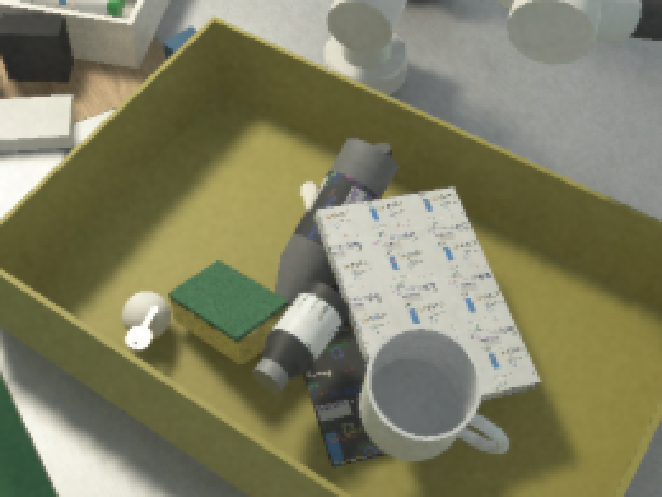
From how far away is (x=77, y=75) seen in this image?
1303 mm

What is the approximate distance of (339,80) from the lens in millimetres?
1148

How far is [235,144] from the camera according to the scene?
124.1 cm

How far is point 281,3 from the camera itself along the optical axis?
4.566 ft

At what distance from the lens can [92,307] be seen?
1105mm

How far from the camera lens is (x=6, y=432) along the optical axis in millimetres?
1894

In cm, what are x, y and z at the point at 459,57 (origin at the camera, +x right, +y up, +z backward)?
(16.1, 24.0, -134.0)

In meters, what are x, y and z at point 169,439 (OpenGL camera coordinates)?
(-0.153, -0.178, -1.022)

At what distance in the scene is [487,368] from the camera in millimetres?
999

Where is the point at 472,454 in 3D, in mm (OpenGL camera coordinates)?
(128, -187, -1028)

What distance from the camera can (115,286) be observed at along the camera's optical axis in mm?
1120

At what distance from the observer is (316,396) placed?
1.046 metres
